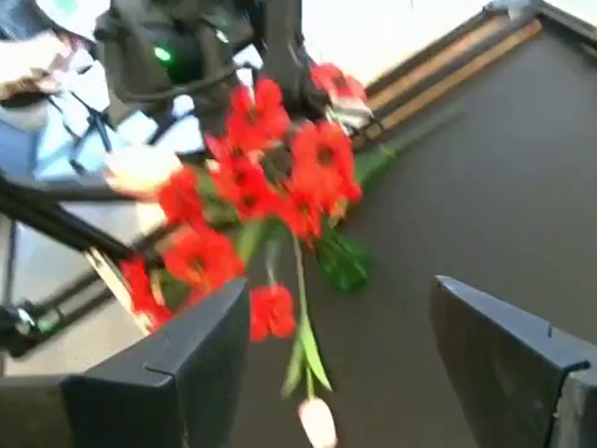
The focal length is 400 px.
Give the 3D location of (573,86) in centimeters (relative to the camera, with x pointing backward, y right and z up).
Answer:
(-50.5, 35.8, 17.8)

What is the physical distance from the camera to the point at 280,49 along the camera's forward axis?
435 millimetres

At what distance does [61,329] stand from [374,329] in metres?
0.552

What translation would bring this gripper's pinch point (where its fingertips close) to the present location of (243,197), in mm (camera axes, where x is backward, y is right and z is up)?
(-138, -48, 35)

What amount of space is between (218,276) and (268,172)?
71 millimetres

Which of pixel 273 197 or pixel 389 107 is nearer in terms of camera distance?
pixel 273 197

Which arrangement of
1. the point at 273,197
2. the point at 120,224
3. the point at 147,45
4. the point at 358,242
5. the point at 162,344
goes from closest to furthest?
the point at 162,344
the point at 273,197
the point at 147,45
the point at 358,242
the point at 120,224

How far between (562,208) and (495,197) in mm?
72

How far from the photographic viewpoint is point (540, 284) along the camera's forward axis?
41.3 centimetres

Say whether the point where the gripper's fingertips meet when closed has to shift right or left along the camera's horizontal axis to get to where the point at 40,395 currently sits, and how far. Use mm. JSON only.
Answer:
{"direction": "left", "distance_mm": 36}

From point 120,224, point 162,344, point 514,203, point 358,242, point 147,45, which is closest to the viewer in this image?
point 162,344

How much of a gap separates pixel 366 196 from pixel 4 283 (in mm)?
2676

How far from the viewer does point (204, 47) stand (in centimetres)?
38.7

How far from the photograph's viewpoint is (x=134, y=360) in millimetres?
62

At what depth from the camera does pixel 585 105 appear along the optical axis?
0.485 metres

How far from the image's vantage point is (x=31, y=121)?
3.071 metres

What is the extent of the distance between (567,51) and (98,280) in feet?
2.644

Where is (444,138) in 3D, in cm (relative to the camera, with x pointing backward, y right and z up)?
(-55.3, 20.4, 11.9)

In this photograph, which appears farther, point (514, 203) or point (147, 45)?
point (514, 203)

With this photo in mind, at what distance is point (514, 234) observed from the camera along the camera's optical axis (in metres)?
0.449

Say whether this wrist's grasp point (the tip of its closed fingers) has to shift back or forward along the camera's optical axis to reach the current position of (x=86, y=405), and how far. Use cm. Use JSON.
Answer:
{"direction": "back", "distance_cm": 7.1}

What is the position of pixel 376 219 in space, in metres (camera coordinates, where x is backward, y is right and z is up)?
(-0.539, 0.105, 0.006)

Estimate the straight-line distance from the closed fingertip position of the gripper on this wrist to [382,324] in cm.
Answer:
38.1

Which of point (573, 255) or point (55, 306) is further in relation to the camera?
point (55, 306)

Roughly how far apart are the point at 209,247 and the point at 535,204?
1.327 ft

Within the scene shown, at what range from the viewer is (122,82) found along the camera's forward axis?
1.126 ft

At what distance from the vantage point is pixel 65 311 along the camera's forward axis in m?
0.703
